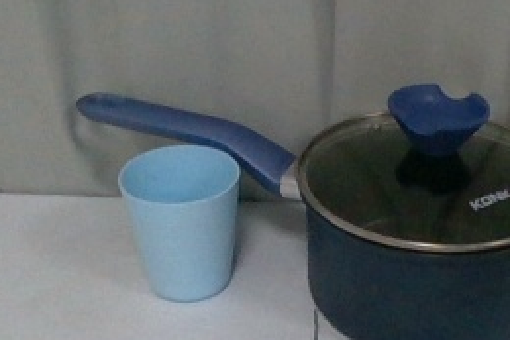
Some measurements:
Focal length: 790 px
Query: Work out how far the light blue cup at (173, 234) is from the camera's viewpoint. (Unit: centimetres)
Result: 48.6
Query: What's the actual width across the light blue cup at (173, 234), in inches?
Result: 2.6
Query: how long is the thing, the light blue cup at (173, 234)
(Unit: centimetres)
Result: 10.3
